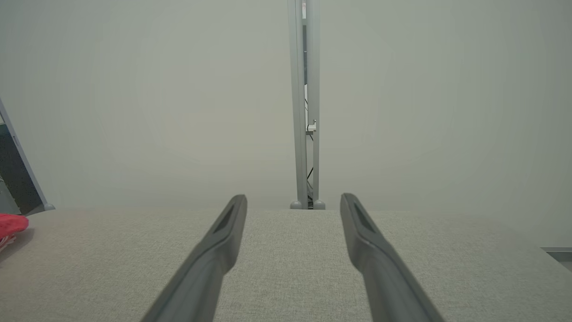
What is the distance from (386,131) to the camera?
0.649m

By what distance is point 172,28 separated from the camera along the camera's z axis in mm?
629

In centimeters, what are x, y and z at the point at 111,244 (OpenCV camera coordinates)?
(-27.9, 13.4, 35.9)

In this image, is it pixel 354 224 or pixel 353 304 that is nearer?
pixel 354 224

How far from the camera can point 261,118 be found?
26.75 inches

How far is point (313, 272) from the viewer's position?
27.8 centimetres

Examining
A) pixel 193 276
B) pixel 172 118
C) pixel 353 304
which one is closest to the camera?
pixel 193 276

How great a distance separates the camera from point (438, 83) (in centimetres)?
59.5

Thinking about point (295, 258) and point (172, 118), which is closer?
point (295, 258)

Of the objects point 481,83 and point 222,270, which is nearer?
point 222,270

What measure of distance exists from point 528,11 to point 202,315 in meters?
0.840

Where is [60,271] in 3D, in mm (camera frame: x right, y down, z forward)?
(-313, 152, 301)

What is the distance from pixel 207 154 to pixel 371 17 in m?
0.574

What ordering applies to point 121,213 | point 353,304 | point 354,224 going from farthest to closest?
point 121,213, point 353,304, point 354,224

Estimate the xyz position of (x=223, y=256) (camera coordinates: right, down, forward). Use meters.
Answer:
(-0.021, 0.033, 0.077)

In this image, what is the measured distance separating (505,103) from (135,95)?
1.009 m

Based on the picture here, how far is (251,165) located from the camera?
725 millimetres

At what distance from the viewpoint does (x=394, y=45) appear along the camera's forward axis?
0.586 metres

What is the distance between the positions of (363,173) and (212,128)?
1.547ft

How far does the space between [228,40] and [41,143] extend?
0.732 metres

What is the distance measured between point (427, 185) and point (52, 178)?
1258mm

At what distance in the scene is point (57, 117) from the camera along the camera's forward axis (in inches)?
28.77

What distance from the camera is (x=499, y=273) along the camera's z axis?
263mm
